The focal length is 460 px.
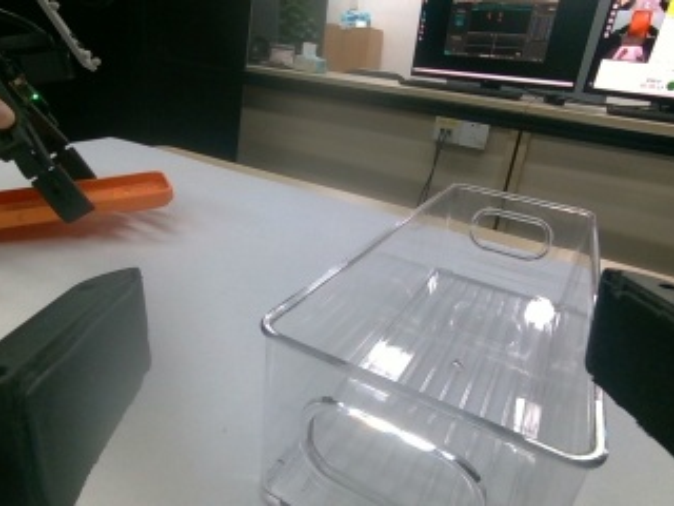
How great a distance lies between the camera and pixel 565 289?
12.72 inches

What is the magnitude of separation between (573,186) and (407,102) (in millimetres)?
579

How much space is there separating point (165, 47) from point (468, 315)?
58.87 inches

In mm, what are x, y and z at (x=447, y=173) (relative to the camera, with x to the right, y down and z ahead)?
(371, -265, 1547)

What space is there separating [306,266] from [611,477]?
23.0 cm

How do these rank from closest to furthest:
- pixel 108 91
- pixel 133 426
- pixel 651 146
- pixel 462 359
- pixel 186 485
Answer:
pixel 186 485 → pixel 133 426 → pixel 462 359 → pixel 651 146 → pixel 108 91

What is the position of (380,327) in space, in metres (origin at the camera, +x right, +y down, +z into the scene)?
(0.025, 0.044, 0.270)

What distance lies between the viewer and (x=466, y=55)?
1.745 metres

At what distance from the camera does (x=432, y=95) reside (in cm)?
144.2

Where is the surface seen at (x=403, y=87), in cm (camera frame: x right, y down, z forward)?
(21.3, -53.3, 147.8)

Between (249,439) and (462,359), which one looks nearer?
(249,439)

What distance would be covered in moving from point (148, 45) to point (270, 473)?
164.1cm

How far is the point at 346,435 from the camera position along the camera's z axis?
13.6cm

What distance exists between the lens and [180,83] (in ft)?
4.870

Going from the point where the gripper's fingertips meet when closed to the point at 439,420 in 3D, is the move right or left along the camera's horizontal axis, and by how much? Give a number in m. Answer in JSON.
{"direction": "right", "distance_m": 0.021}

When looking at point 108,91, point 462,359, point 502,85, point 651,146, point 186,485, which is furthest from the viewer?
point 502,85

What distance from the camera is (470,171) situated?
151.6 centimetres

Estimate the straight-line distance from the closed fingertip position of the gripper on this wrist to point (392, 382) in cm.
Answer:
3.2

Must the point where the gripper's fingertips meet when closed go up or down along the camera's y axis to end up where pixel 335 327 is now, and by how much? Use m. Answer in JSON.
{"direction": "down", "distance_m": 0.026}

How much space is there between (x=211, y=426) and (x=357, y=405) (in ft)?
0.327

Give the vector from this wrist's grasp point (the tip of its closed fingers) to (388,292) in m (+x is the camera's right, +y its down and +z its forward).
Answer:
(0.024, 0.016, 0.149)

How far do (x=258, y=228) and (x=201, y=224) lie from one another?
5.2cm

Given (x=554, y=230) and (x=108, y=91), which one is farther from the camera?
(x=108, y=91)

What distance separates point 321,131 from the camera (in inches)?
67.27

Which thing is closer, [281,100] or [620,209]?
[620,209]

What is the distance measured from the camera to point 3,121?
286 millimetres

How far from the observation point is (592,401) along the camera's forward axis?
4.78 inches
